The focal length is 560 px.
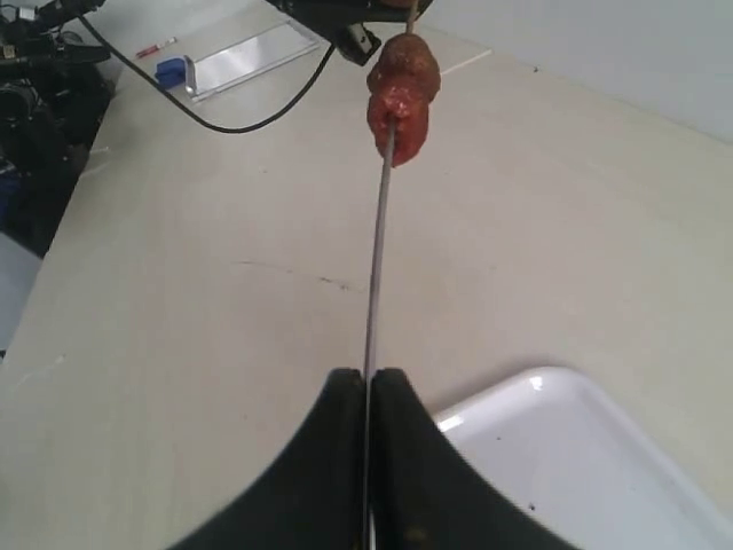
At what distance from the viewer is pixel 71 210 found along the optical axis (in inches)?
33.87

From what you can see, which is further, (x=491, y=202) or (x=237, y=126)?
(x=237, y=126)

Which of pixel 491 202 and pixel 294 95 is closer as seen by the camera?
pixel 491 202

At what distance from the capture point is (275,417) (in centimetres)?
39.1

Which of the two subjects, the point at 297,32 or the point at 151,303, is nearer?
the point at 151,303

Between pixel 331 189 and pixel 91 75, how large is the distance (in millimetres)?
1004

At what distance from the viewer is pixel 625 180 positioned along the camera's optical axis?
0.47 m

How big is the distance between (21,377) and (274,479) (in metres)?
0.56

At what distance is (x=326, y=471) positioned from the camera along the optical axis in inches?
3.06

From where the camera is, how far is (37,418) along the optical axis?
47.8 centimetres

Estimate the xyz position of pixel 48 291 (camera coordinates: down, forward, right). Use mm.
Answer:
(45, 664, -368)

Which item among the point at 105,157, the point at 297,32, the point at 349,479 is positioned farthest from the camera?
the point at 297,32

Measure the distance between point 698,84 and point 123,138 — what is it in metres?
0.96

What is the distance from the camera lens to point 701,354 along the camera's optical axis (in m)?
0.32

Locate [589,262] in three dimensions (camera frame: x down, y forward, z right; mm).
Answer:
(7, 411, 163)

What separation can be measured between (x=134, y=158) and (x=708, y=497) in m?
0.93

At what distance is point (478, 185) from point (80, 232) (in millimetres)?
554

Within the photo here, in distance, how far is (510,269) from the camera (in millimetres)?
433

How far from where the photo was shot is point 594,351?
0.35m

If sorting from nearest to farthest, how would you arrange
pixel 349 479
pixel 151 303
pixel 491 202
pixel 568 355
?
1. pixel 349 479
2. pixel 568 355
3. pixel 491 202
4. pixel 151 303

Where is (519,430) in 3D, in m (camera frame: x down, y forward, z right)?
(0.100, 0.320, 0.087)

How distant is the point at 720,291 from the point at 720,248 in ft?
0.14

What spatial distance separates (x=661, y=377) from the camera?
321mm
